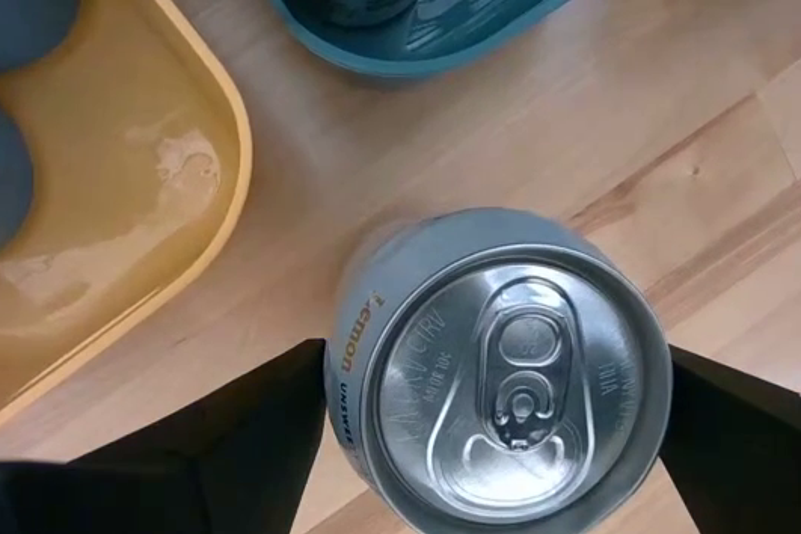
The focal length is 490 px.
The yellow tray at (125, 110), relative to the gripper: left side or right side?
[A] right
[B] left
[B] left
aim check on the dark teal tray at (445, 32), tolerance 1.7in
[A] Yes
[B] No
[B] No
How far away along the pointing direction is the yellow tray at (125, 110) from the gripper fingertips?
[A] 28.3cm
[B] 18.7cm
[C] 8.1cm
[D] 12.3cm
[C] 8.1cm
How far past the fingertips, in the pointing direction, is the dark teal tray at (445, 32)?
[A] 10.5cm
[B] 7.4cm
[A] 10.5cm
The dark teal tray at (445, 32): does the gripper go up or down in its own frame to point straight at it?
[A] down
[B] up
[B] up
